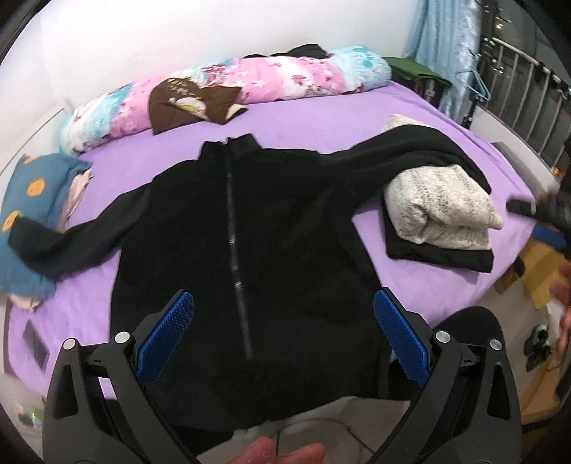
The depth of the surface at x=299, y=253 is 400 mm.
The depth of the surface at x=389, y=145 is 414 mm.
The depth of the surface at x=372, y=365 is 295 mm.
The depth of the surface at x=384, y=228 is 450 mm.
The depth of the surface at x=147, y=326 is 76 mm.
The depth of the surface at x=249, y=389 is 280 mm.
